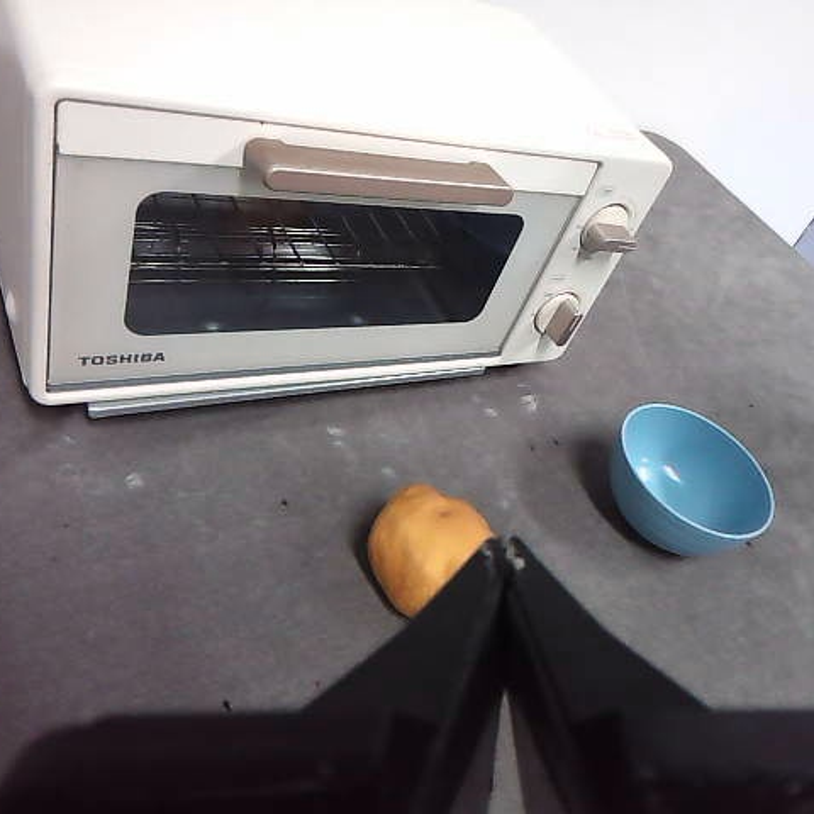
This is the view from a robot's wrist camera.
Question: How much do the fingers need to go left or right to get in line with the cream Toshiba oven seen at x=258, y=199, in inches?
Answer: Left 5 inches.

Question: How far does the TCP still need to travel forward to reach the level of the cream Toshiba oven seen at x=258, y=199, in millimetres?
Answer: 280 millimetres.

